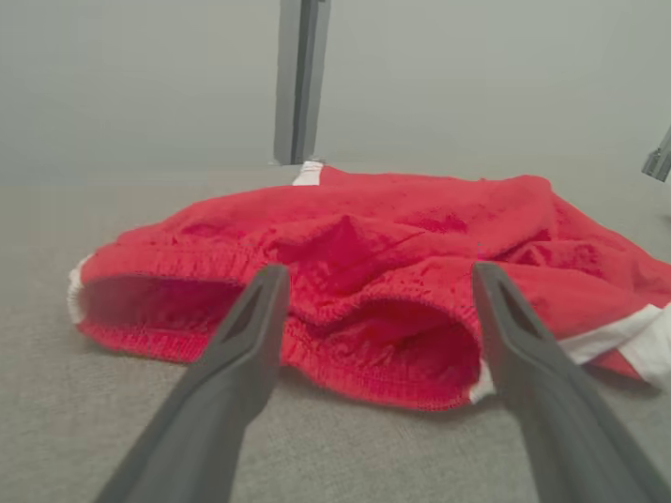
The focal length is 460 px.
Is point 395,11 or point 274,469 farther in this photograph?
point 395,11

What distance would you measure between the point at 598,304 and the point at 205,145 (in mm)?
566

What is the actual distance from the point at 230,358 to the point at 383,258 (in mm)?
148

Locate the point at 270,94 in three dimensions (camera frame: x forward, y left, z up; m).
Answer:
(0.652, 0.090, 0.219)

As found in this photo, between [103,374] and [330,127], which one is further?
[330,127]

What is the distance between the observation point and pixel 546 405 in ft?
0.21

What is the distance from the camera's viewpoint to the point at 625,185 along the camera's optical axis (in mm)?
470

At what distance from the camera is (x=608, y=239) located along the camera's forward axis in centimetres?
27.9

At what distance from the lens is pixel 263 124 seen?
66.8 cm

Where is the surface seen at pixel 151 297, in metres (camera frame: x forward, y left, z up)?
(0.203, 0.077, -0.019)

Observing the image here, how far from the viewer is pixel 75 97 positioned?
561 mm

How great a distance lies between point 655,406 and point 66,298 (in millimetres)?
291

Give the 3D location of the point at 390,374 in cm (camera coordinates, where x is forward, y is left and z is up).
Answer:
(20.1, -2.4, -5.4)

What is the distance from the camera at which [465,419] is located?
0.19 meters

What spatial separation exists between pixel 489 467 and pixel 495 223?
0.13m

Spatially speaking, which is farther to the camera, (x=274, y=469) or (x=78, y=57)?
(x=78, y=57)

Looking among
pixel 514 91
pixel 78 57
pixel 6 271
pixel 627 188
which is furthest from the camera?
pixel 514 91

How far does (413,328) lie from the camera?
0.20 metres

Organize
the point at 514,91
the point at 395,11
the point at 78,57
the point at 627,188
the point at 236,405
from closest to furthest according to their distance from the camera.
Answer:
the point at 236,405 < the point at 627,188 < the point at 78,57 < the point at 395,11 < the point at 514,91

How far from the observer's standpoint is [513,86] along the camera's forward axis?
0.82 m

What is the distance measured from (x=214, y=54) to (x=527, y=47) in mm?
539

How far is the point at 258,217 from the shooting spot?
226 millimetres

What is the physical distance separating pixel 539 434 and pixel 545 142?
0.98 metres
